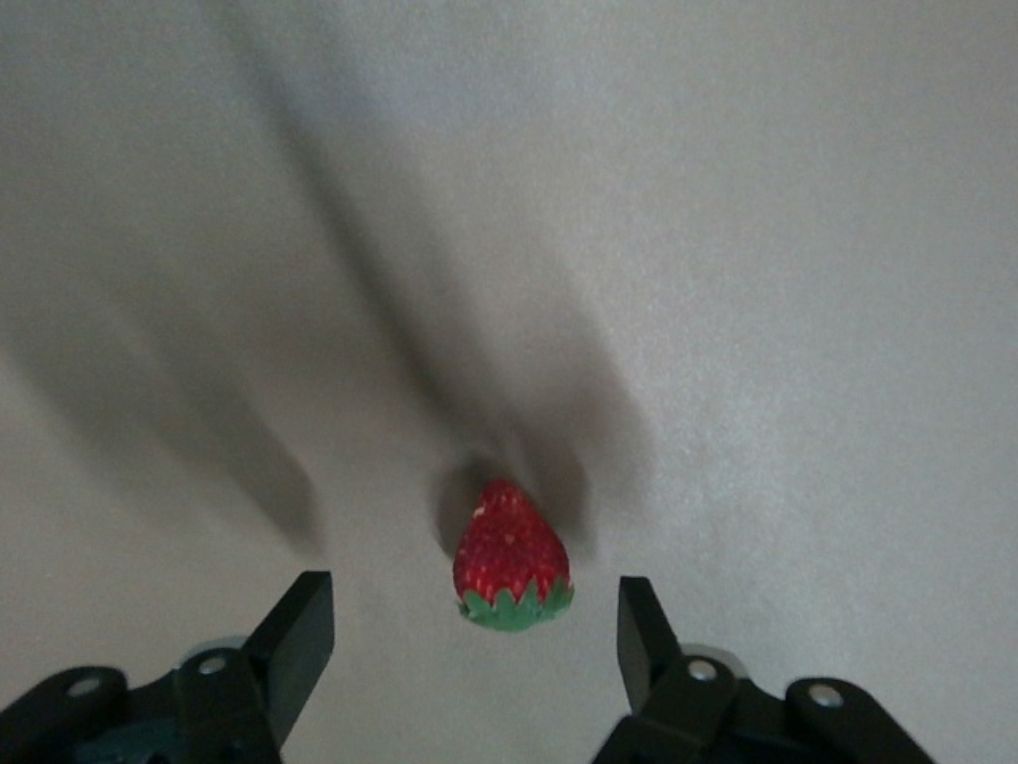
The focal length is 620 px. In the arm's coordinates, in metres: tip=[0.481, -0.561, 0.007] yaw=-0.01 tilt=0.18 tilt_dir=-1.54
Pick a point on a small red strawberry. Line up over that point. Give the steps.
Small red strawberry: at (511, 556)
Where the gripper would land: (477, 594)
Offset right in the picture ~ 0.010 m
Offset up in the picture ~ 0.026 m
Picture right, in the arm's axes = (cos(yaw), sin(yaw)) = (cos(-0.01), sin(-0.01)) = (1.000, -0.010)
Picture up, in the arm's axes = (-sin(yaw), cos(yaw)) = (0.010, 1.000)
Move = offset right * picture right + offset up * picture up = 0.010 * (1.000, -0.010) + 0.026 * (0.010, 1.000) = (0.010, 0.026) m
New position = tip + move = (0.481, -0.561) + (0.010, 0.026) = (0.491, -0.535) m
Length of the move = sqrt(0.010**2 + 0.026**2) = 0.028 m
Already lined up (within 0.02 m)? 0.028 >= 0.02, so no
